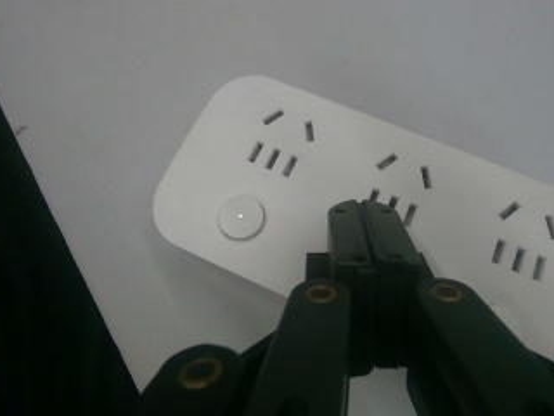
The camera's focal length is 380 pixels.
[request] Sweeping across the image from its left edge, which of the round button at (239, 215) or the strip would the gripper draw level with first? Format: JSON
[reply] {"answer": "the round button"}
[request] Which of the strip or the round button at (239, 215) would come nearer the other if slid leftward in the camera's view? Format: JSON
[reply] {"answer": "the strip"}
